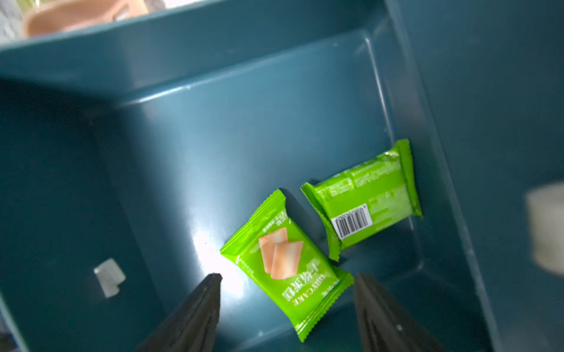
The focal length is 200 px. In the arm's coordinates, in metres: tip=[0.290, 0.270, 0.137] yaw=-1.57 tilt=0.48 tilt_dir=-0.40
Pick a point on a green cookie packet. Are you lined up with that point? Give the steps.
Green cookie packet: pixel (271, 248)
Spot straight below the gripper: (273, 253)
Offset right in the picture ≈ -0.001 m
Offset up in the picture ≈ 0.004 m
Picture right, in the arm's axes = (cos(yaw), sin(yaw)) = (cos(-1.57), sin(-1.57)) = (0.001, -1.000)
Picture up, in the arm's axes = (-sin(yaw), cos(yaw)) = (1.000, 0.001)
Move = offset right · picture right + offset up · picture up = -0.001 · (0.001, -1.000) + 0.004 · (1.000, 0.001) = (0.004, 0.001) m
Target = tip + move = (0.290, 0.270) + (0.004, 0.001) = (0.294, 0.271) m
Distance to move = √(0.004² + 0.001²) = 0.004 m
Lined up (within 0.02 m)? 0.004 < 0.02, so yes
